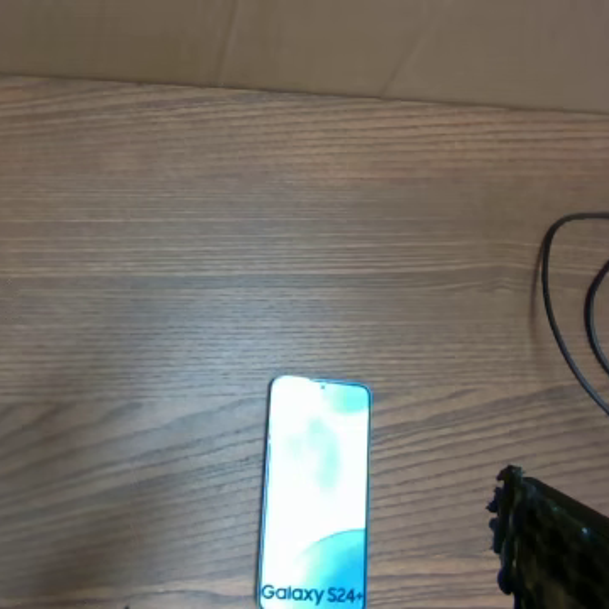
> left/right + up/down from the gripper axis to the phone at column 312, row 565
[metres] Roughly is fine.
Right by 0.05 m; down by 0.25 m.
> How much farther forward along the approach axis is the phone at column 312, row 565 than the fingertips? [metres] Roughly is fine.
0.19 m.
